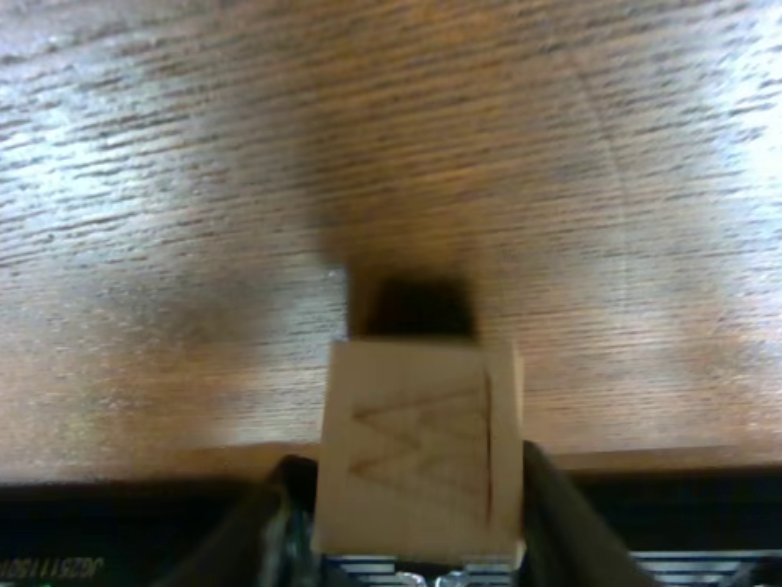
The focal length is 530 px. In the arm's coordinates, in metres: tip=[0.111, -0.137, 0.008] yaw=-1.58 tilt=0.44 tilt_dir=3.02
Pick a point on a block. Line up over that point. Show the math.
Block: pixel (417, 503)
Spot straight below the gripper: (389, 481)
Error right in the image ~ 0.005 m
Error up in the image ~ 0.010 m, ignoring height (the point only appears below the landing spot because of the viewpoint)
Image right, in the arm's axes = (cos(yaw), sin(yaw)) = (cos(-1.58), sin(-1.58)) = (-0.009, -1.000)
Image up, in the arm's axes = (-sin(yaw), cos(yaw)) = (1.000, -0.009)
Move = error right * image right + error up * image up = 0.005 * (-0.009, -1.000) + 0.010 * (1.000, -0.009) = (0.010, -0.005) m
New position = tip + move = (0.111, -0.137) + (0.010, -0.005) = (0.121, -0.142) m
Distance to move = sqrt(0.010**2 + (-0.005)**2) = 0.011 m
Lined up already (within 0.02 m)? 0.011 < 0.02, so yes
